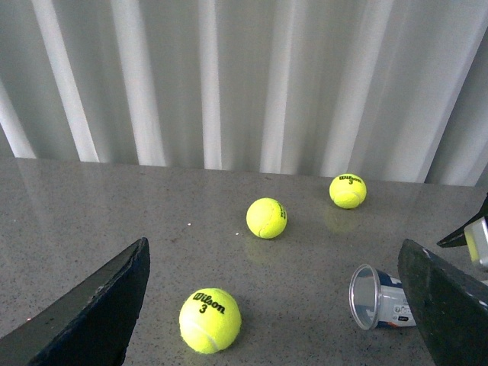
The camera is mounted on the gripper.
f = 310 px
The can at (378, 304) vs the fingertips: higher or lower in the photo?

lower

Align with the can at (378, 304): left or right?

right

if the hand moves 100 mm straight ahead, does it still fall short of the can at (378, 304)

yes

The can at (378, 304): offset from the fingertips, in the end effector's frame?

right by 137 mm, down by 203 mm, forward by 141 mm

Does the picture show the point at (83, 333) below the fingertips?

yes

